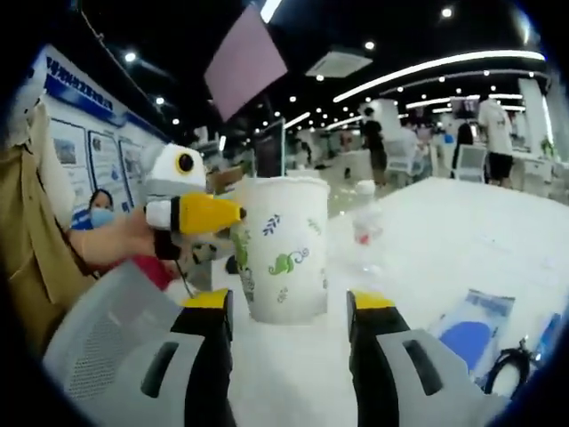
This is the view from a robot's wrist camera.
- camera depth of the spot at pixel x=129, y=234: 0.17 m.
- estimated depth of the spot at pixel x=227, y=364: 0.06 m.
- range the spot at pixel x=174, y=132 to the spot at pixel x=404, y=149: 4.90 m.
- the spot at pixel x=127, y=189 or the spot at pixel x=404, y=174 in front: The spot at pixel x=127, y=189.
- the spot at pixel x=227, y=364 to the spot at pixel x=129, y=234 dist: 0.21 m.
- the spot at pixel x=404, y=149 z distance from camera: 2.33 m.
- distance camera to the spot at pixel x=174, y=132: 3.81 m.
